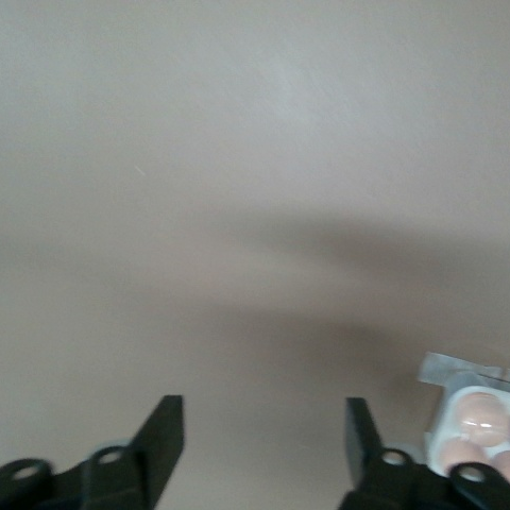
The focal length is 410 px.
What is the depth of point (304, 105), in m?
0.33
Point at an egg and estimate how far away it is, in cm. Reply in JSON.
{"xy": [481, 417], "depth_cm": 33.0}
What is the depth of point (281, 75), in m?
0.33
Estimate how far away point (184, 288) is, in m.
0.38
